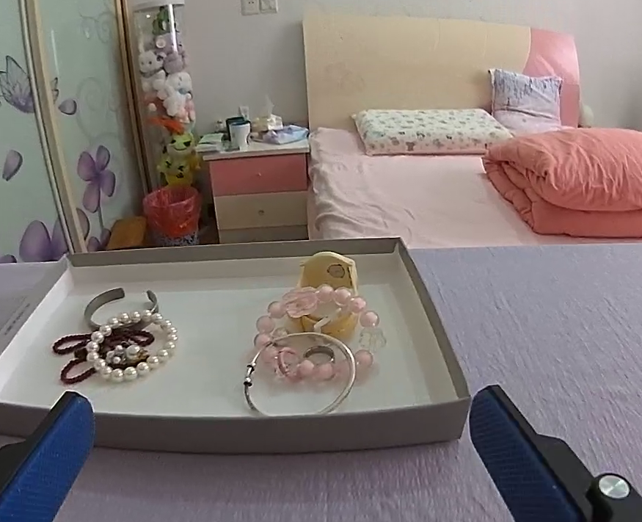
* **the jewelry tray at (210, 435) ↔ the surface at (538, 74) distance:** 243.5 cm
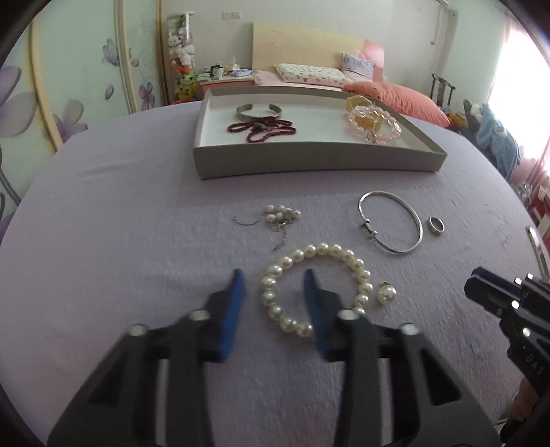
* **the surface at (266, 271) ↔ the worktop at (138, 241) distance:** 10.3 cm
